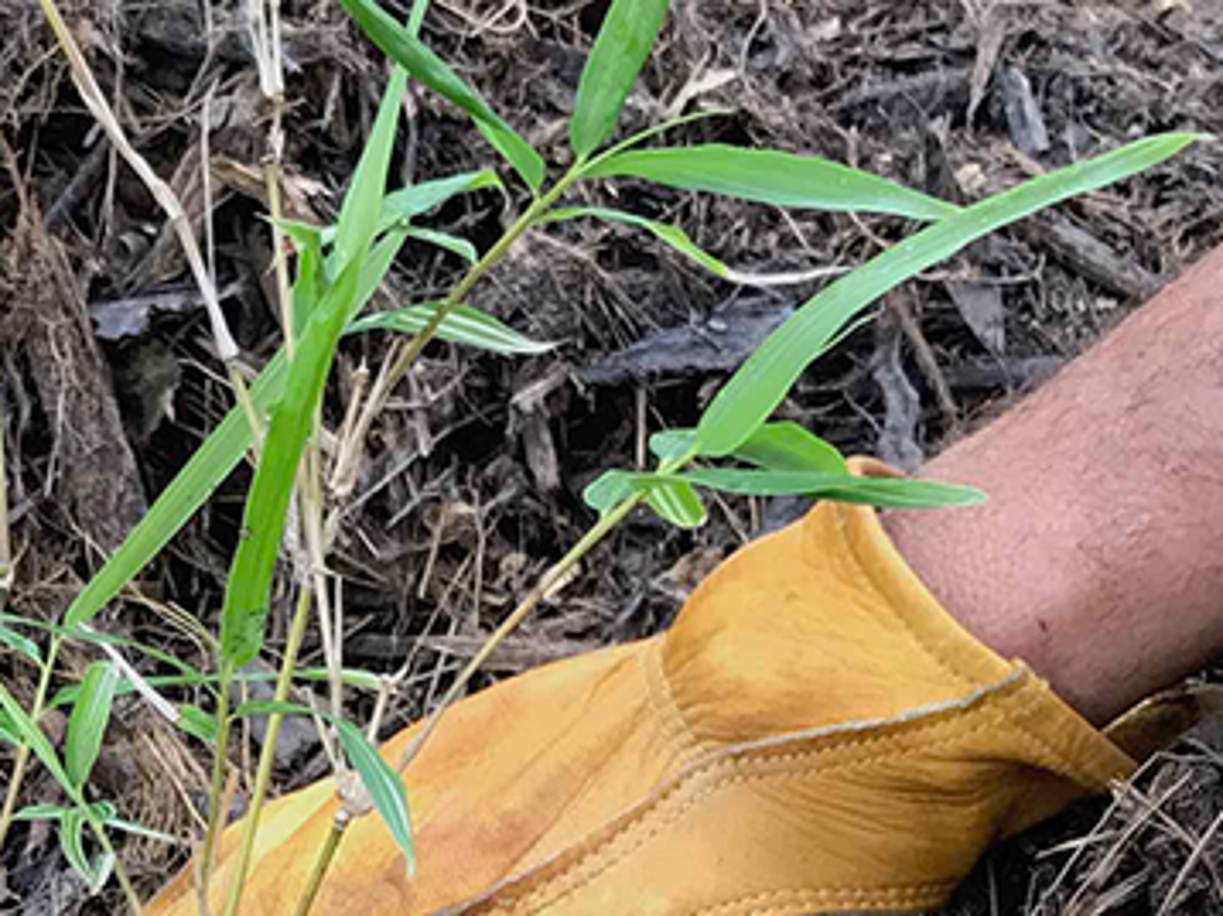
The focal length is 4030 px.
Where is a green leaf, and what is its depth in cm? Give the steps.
Position in the image: (872, 292)
Edges: (654, 442), (1187, 128)
Apparent size = sqrt((1187 - 654)**2 + (442 - 128)**2) = 619 px
Actual size ~ 9.9 cm
Distance from the camera = focal length * actual size / apparent size = 4030 * 9.9 / 619 = 64.5 cm
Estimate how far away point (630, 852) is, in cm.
82.4
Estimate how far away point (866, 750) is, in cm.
80.2
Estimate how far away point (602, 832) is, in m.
0.828
